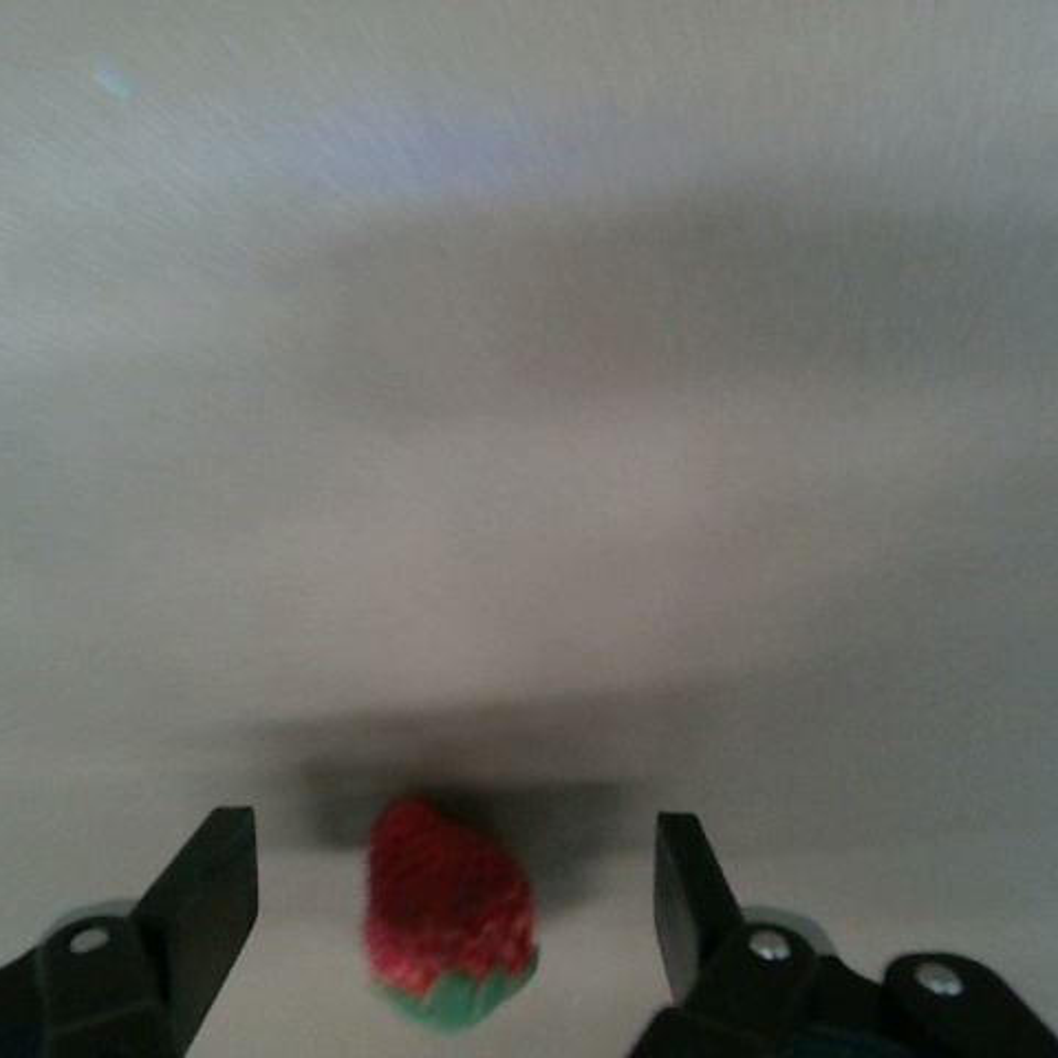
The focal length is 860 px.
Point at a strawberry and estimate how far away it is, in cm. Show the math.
Pixel: (450, 924)
Endpoints: (366, 913), (532, 913)
Size in pixels = 532 - 366 = 166 px
Actual size ≈ 2.9 cm
Distance = focal length * actual size / size in pixels = 860 * 2.9 / 166 = 15.0 cm
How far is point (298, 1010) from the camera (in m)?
0.183
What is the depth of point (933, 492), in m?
0.141
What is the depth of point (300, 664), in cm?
15.5
